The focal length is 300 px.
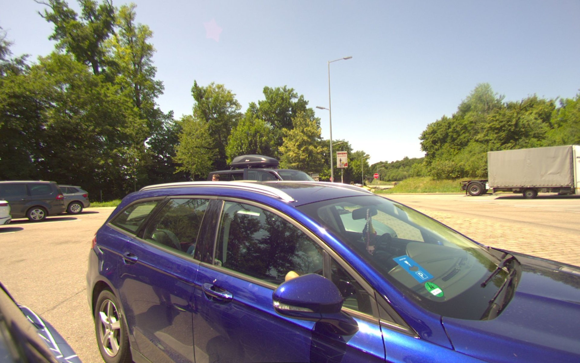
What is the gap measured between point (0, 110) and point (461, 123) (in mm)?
55226

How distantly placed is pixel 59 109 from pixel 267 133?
782 inches

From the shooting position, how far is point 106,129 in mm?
25469

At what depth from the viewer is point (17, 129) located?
20.9 metres

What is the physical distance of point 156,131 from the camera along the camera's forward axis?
3855cm

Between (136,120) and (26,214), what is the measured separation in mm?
18986

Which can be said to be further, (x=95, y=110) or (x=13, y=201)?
(x=95, y=110)

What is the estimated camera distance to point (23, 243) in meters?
7.95

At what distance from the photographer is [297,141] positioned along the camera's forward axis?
24282mm

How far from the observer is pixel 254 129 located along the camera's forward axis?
35398mm

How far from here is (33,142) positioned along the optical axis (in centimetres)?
2313

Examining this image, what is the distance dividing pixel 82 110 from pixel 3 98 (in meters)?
9.05

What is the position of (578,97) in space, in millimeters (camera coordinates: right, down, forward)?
(34440, -9499, 35385)

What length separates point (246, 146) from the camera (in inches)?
1344

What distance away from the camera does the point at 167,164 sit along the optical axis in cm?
3807

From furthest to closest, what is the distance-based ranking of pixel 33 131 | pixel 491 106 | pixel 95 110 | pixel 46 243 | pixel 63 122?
pixel 491 106 → pixel 95 110 → pixel 33 131 → pixel 63 122 → pixel 46 243

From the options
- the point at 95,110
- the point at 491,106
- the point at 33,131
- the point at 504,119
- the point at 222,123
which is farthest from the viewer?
the point at 222,123

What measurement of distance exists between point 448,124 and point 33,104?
51207 mm

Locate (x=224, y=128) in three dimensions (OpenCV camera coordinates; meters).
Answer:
(-10.15, -8.30, 49.89)

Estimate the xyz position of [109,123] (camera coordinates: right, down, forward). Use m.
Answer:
(-15.65, -4.90, 26.78)

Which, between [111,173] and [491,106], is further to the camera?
[491,106]

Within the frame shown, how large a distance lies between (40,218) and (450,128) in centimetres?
5122

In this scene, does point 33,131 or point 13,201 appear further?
point 33,131
